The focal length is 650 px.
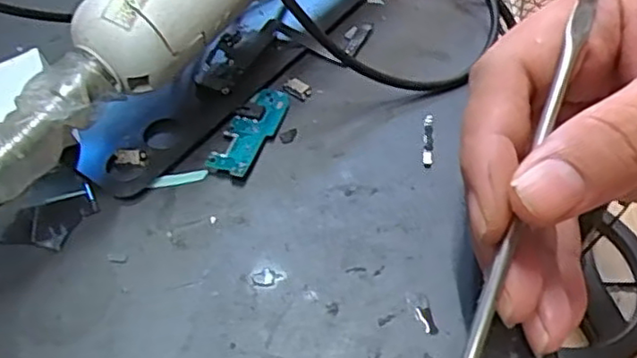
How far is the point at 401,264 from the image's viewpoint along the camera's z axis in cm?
21.2

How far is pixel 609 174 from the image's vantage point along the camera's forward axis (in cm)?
16.7

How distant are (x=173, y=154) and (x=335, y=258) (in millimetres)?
72

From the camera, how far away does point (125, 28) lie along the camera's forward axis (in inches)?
7.76

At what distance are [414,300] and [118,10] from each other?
0.417 feet

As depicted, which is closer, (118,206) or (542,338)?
(542,338)

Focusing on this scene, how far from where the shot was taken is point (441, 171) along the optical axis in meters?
0.23

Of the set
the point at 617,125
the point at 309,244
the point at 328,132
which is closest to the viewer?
the point at 617,125

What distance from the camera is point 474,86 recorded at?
0.19m

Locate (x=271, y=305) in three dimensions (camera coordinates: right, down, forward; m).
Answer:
(-0.015, 0.040, 0.204)

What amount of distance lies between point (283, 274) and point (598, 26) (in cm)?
12.2

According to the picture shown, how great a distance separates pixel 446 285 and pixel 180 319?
0.08 m

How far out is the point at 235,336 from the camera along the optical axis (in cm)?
19.7

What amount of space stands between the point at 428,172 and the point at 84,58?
12.2cm

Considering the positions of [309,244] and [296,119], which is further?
[296,119]

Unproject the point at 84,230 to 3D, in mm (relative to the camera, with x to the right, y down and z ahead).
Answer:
(-79, 17, 219)

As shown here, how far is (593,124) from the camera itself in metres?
0.17

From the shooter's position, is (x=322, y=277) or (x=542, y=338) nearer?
(x=542, y=338)

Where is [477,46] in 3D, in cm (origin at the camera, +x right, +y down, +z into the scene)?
(6.6, -5.5, 27.2)

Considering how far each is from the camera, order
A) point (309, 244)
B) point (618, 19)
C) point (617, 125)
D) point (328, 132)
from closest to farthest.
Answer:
point (617, 125) < point (618, 19) < point (309, 244) < point (328, 132)

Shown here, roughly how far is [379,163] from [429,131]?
2.5 cm

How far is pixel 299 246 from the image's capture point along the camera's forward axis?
0.710 feet

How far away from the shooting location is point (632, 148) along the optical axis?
16.6cm
